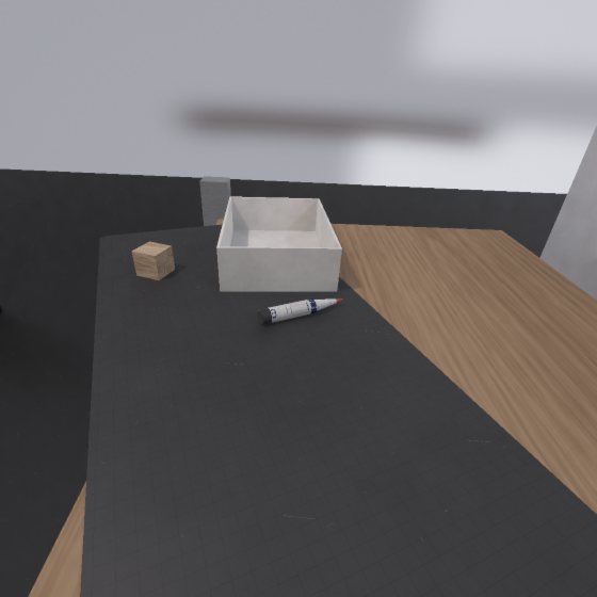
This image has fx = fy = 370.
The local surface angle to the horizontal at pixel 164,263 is 90 degrees.
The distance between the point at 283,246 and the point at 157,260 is 19.9 cm.
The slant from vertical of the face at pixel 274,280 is 0 degrees.
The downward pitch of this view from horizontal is 31 degrees.
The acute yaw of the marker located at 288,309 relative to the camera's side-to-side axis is 25 degrees.
